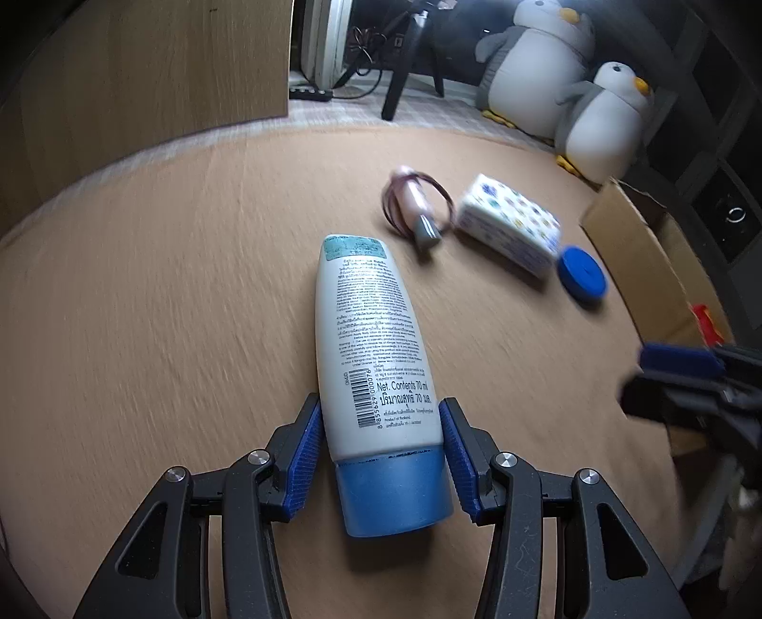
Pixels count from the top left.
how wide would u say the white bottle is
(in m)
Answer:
0.043m
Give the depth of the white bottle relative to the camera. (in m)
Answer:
0.105m
